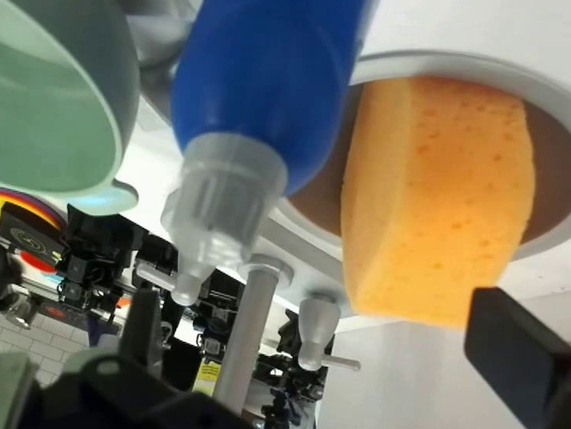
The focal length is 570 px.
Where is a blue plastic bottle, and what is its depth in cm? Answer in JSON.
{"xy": [272, 50], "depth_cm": 12.4}
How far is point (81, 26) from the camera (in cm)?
16.5
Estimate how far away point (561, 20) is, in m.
0.19
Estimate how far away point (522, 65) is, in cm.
20.4
